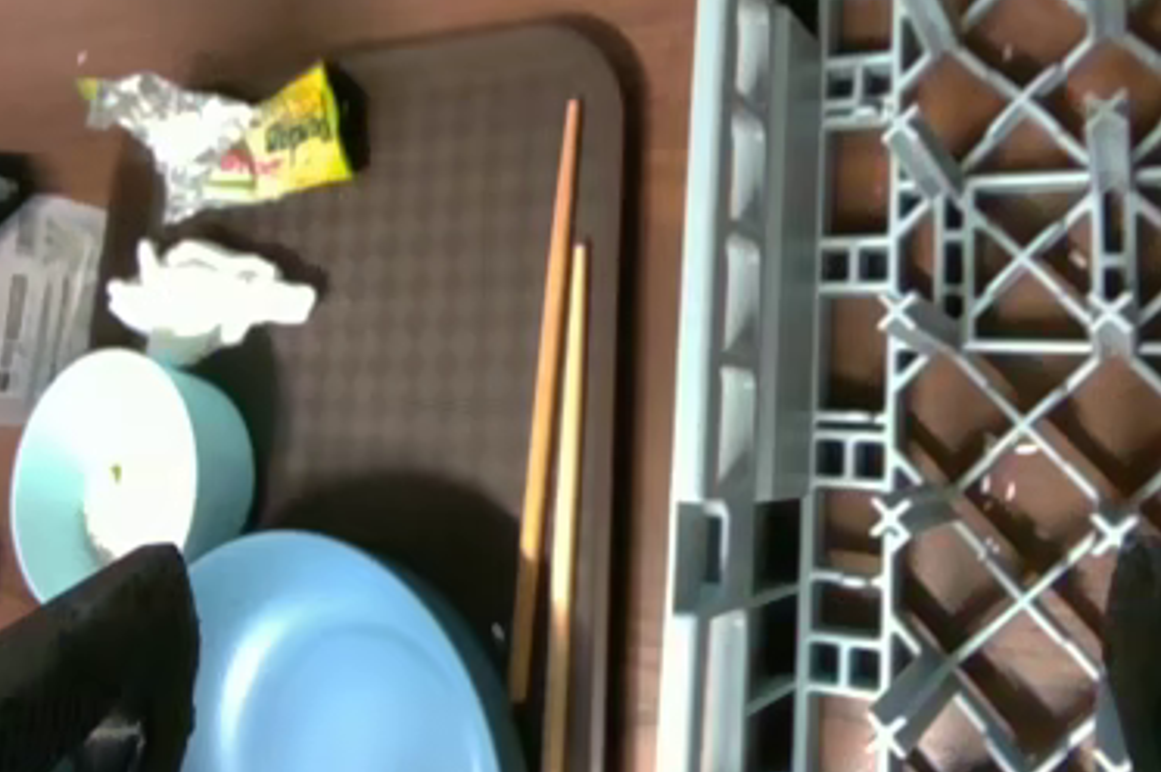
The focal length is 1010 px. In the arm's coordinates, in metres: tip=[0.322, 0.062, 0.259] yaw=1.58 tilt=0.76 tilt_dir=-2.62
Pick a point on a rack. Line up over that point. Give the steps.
Rack: pixel (748, 73)
Going straight down, the gripper lands at: (1004, 522)
Error right in the image ≈ -0.063 m
Error up in the image ≈ 0.142 m
Image right, in the arm's axes = (cos(yaw), sin(yaw)) = (cos(1.58), sin(1.58)) = (-0.009, 1.000)
Image up, in the arm's axes = (-sin(yaw), cos(yaw)) = (-1.000, -0.009)
Move = error right × image right + error up × image up = -0.063 × (-0.009, 1.000) + 0.142 × (-1.000, -0.009) = (-0.141, -0.064) m
Target = tip + move = (0.322, 0.062) + (-0.141, -0.064) = (0.181, -0.002) m
Length of the move = √((-0.141)² + (-0.064)²) = 0.155 m
Lined up before moving (within 0.02 m)? 0.155 ≥ 0.02, so no
